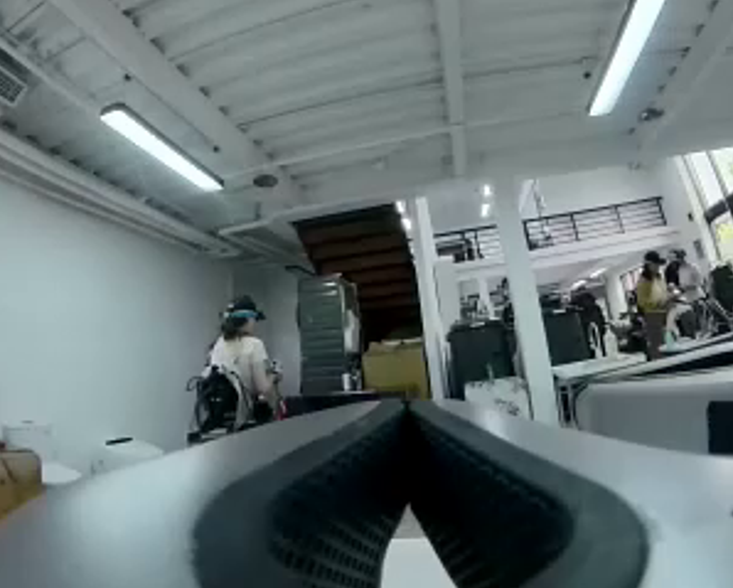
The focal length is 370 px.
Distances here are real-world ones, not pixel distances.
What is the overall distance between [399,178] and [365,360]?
5.817ft

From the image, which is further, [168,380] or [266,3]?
[168,380]

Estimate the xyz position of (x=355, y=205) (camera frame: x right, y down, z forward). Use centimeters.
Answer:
(-12.3, -91.3, 377.9)

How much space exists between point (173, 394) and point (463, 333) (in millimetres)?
3104

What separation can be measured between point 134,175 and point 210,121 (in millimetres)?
1409

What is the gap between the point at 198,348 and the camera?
4.360 m

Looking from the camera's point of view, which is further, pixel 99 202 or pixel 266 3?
pixel 99 202

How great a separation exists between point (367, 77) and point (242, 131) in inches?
44.43

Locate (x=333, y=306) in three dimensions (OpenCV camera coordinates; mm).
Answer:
(-344, 132, 3883)

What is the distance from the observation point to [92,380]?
2905 mm

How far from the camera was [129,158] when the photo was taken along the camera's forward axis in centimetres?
286.6

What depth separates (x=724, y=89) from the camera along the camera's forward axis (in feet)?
7.146

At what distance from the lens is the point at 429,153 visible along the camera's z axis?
10.823 ft

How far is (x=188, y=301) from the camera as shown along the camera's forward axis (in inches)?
168.64

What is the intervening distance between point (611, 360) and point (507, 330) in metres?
1.002

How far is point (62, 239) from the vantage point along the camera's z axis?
2.711 metres

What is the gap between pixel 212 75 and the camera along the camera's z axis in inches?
80.58

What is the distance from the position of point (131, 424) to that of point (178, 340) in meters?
1.074

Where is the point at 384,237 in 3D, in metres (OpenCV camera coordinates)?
(0.217, -0.674, 4.418)

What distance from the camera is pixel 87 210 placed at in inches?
116.09

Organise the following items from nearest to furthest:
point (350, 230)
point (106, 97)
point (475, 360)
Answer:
point (106, 97) → point (475, 360) → point (350, 230)

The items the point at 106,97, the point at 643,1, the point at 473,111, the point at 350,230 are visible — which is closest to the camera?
the point at 643,1

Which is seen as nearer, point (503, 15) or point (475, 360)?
point (503, 15)
